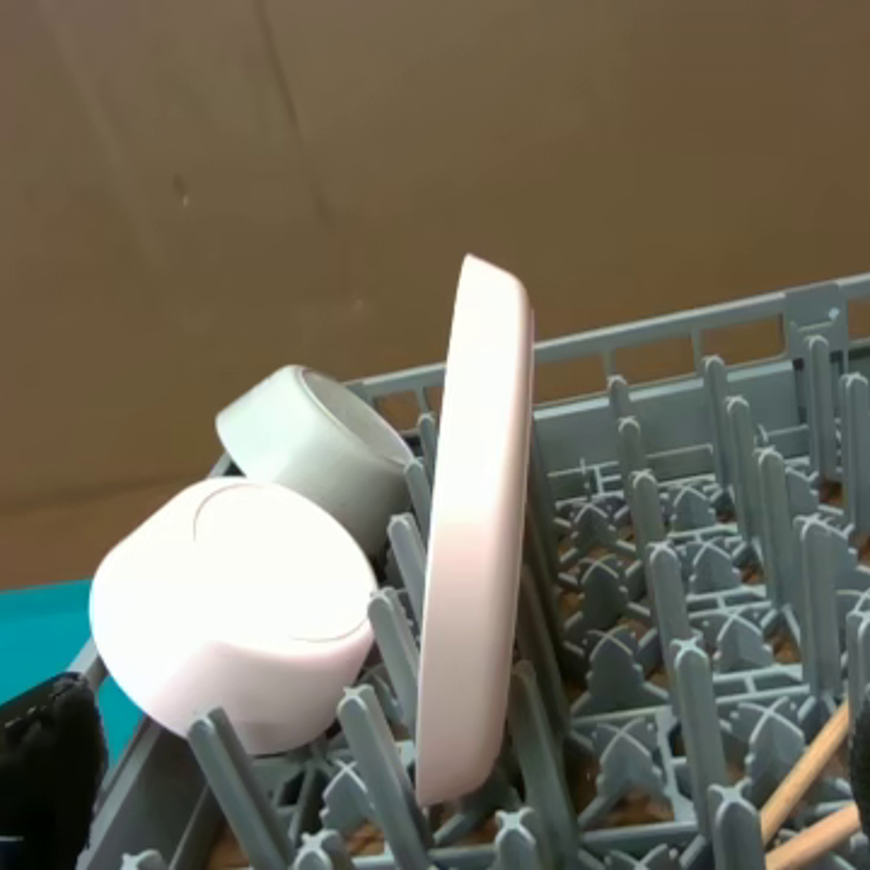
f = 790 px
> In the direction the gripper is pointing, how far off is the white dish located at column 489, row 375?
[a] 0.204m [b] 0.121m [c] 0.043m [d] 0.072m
[b] 0.121m
